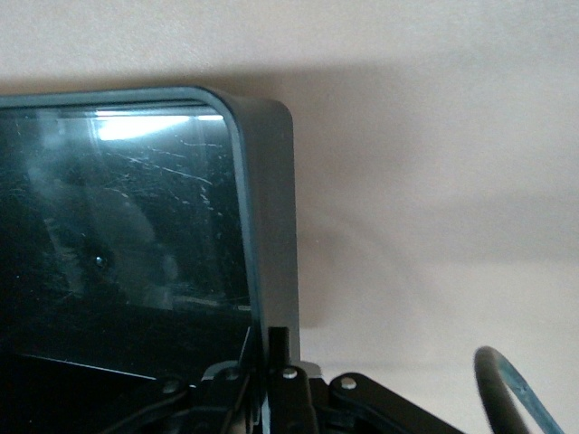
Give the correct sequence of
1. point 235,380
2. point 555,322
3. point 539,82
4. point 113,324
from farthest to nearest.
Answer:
point 113,324 → point 555,322 → point 539,82 → point 235,380

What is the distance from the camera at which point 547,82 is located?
172 millimetres

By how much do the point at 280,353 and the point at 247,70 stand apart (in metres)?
0.152

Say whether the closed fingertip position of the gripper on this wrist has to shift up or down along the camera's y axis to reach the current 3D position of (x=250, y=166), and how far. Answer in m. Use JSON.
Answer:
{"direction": "up", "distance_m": 0.077}

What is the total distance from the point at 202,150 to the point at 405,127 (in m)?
0.117

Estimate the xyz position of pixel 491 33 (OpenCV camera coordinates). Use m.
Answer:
(0.097, -0.090, 0.168)

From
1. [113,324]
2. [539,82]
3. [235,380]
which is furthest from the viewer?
[113,324]

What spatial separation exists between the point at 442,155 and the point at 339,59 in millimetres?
79

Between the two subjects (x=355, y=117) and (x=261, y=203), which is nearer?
(x=261, y=203)

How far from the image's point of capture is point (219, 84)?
20.5 centimetres

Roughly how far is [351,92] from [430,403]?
0.256m

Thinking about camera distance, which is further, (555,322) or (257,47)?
(555,322)

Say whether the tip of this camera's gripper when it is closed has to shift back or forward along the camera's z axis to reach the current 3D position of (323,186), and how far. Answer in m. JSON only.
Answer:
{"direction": "forward", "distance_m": 0.058}

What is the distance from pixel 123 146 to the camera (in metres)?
0.215

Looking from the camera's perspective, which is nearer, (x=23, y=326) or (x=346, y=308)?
(x=346, y=308)

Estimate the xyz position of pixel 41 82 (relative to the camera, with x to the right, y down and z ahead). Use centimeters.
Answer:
(-16.6, -9.0, 22.9)

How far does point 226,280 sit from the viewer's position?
0.237 meters

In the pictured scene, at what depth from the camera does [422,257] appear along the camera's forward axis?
9.05 inches

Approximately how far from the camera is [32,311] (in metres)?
0.281

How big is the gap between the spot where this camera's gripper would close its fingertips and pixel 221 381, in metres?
0.051

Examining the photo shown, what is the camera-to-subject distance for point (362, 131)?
0.661ft

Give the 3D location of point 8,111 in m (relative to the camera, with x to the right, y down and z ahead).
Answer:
(-0.178, -0.067, 0.218)

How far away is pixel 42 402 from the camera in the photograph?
0.251 m

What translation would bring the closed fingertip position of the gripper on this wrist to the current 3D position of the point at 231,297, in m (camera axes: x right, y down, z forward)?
(-0.031, -0.006, 0.076)

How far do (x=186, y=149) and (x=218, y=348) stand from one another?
144 millimetres

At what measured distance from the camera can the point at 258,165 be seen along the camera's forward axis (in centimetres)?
12.6
